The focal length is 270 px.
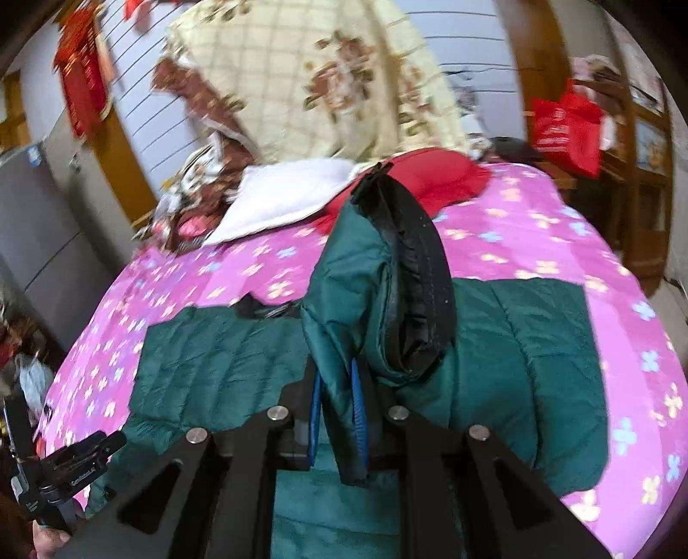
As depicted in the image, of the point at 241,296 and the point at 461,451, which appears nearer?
the point at 461,451

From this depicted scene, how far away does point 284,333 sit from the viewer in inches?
11.70

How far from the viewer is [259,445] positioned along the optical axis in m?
0.06

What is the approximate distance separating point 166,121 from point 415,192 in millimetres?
1195

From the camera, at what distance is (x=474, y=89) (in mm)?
695

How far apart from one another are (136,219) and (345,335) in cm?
172.7

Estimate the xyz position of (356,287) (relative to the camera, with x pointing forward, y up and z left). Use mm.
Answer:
(117, 3, -10)

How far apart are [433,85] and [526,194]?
0.45 metres

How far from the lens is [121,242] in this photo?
1.40 m

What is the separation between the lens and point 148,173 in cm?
105.4

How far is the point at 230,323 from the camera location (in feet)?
1.10

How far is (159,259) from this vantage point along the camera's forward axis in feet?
2.85

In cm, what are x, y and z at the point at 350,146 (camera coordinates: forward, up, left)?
(80.9, 50.5, -5.8)

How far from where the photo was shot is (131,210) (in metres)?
1.20

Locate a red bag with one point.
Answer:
[563,125]

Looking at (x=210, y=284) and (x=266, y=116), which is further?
(x=266, y=116)

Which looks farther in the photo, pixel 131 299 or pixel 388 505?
pixel 131 299

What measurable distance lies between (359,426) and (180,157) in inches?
54.79
